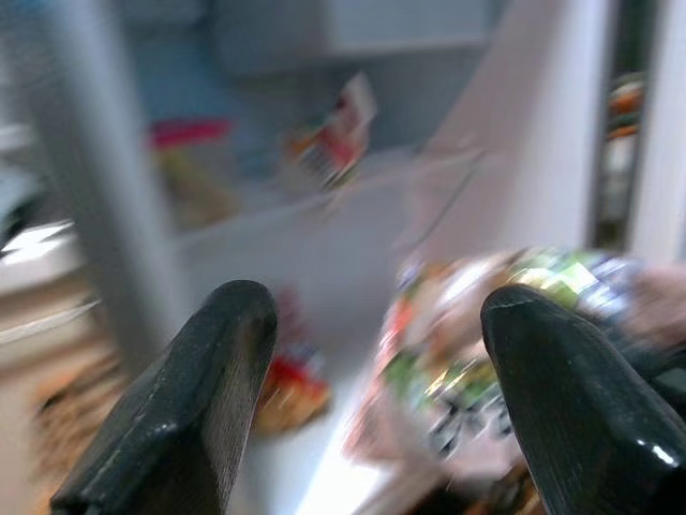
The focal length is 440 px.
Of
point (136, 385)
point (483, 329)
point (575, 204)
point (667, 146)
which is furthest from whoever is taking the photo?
point (575, 204)

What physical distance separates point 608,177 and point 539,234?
90 mm

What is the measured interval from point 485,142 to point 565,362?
1.269ft

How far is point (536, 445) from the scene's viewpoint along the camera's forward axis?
0.078 meters

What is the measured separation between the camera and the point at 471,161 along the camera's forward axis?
43.7 centimetres

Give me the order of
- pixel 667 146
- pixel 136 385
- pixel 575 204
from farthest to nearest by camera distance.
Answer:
pixel 575 204 > pixel 667 146 > pixel 136 385

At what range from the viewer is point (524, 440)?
0.082 meters

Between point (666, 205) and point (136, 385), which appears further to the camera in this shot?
point (666, 205)

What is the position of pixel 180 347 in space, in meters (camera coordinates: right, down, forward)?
(-0.027, 0.014, 0.070)

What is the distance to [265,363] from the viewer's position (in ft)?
0.327

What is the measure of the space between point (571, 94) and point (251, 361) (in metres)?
0.368

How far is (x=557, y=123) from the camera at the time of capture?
36.7 cm

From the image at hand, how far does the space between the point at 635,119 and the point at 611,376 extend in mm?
311

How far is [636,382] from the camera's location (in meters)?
0.064

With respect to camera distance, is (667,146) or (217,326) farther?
(667,146)

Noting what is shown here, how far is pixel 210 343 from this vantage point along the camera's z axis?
6.9cm

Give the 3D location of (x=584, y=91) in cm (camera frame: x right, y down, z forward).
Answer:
(19.0, -13.2, 34.5)

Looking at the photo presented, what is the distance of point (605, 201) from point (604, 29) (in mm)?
128

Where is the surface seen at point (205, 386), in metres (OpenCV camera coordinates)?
(-0.020, 0.019, 0.063)

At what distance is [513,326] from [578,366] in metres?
0.019

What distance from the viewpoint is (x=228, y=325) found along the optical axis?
7.5cm

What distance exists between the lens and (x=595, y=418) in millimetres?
62
